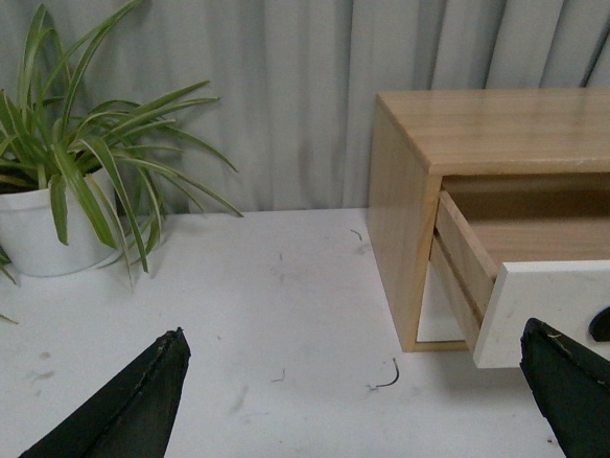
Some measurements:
i need the depth for the surface at (439, 269)
A: 17 cm B: 4 cm C: 9 cm D: 34 cm
Answer:
D
Find the depth of the potted plant located at (65, 166).
A: 87 cm B: 46 cm C: 166 cm
Answer:
B
The surface at (437, 181) is how far from the camera?
A: 33 cm B: 60 cm C: 18 cm D: 111 cm
Answer:
A
What depth does the camera see the surface at (14, 196) at?
A: 46 cm B: 32 cm
Answer:
A
